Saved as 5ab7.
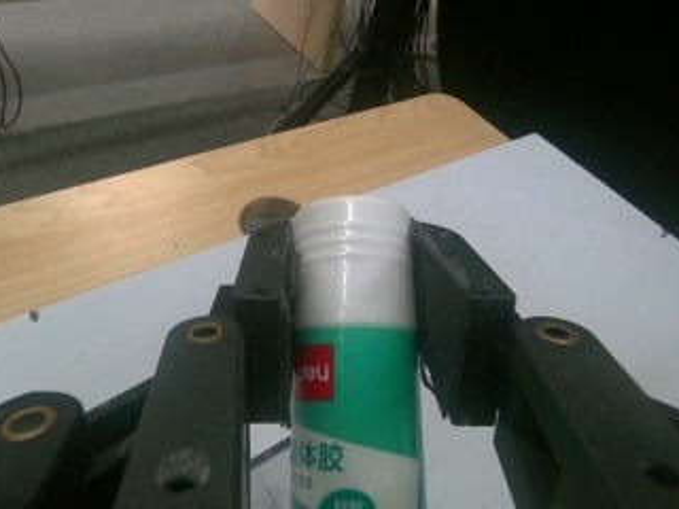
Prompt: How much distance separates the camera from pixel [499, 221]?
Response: 0.33 metres.

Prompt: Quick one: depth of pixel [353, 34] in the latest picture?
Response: 1.62 metres.

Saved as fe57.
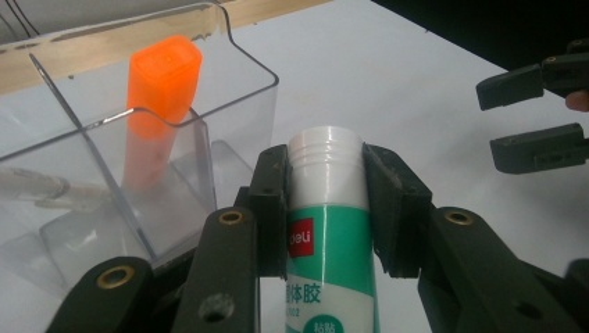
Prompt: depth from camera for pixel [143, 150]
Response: 0.11 metres.

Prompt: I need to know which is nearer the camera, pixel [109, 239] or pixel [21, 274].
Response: Pixel [109, 239].

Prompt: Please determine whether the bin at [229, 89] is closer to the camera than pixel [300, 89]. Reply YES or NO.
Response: YES.

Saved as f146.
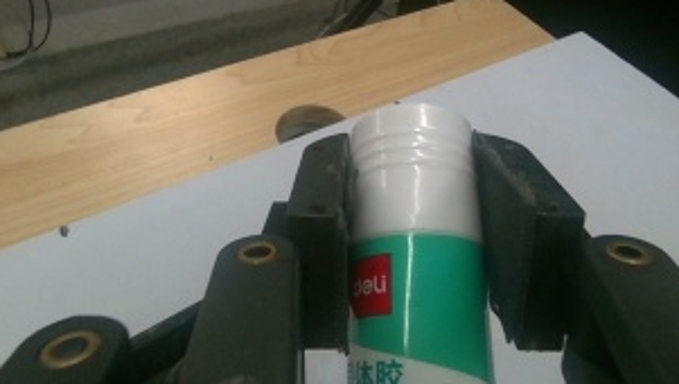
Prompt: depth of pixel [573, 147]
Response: 0.31 metres.

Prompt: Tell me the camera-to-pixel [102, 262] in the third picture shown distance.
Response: 0.23 metres.

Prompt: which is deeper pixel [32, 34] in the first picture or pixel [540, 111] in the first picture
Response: Pixel [32, 34] in the first picture.

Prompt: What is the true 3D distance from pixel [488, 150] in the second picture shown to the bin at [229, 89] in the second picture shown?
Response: 0.23 metres.

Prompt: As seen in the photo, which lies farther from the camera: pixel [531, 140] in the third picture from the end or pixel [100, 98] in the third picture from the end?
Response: Pixel [100, 98] in the third picture from the end.

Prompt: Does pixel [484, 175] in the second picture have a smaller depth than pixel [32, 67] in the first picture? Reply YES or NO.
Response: YES.

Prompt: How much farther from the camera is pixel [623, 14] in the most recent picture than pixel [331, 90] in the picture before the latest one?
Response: 0.65 metres.

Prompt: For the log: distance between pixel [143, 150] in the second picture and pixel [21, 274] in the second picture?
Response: 0.11 metres.

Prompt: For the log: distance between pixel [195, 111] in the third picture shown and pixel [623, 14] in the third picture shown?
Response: 0.96 metres.

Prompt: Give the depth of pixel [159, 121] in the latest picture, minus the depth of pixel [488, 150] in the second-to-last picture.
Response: 0.05 metres.

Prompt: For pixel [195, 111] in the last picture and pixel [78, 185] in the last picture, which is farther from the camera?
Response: Pixel [195, 111] in the last picture.

